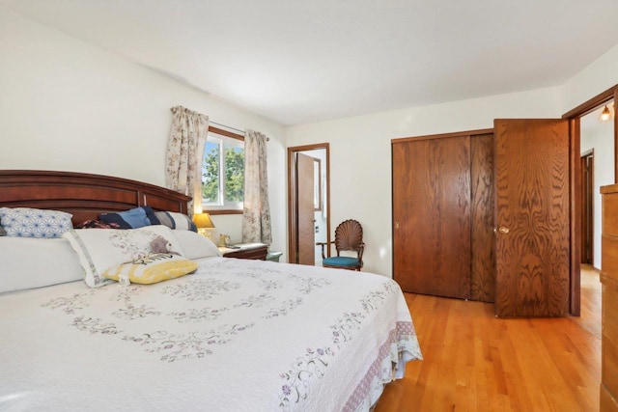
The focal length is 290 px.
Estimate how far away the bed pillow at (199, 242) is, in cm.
242.1
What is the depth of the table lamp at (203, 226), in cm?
308.4
